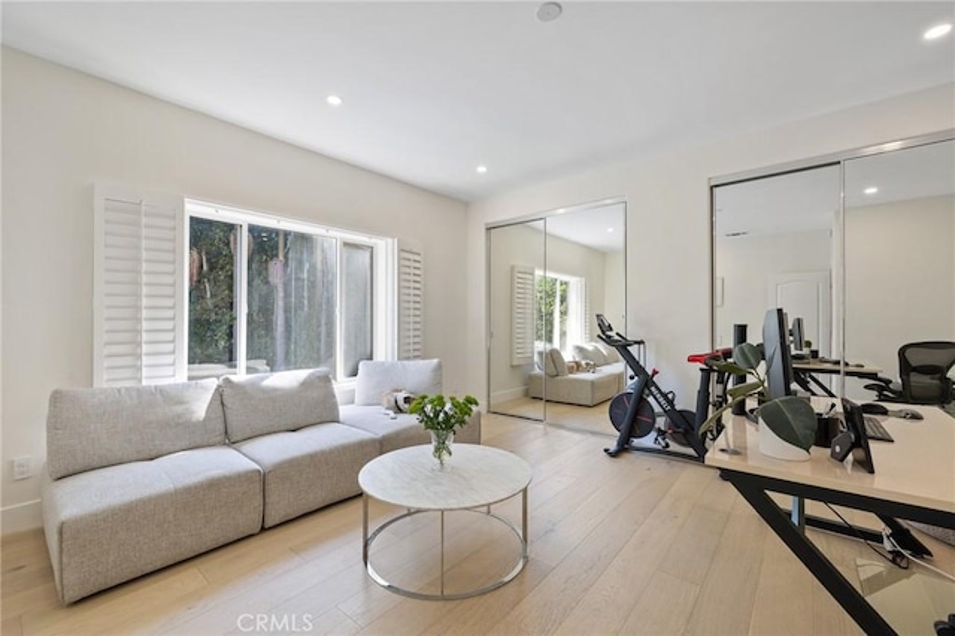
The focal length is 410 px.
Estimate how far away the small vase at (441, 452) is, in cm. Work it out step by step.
Endpoints: (441, 430), (441, 469)
True span ≈ 20.7 cm
Span in pixels = 469 − 430 = 39 px
Distance from the camera = focal length × true span / span in pixels = 410 × 20.7 / 39 = 217.6 cm
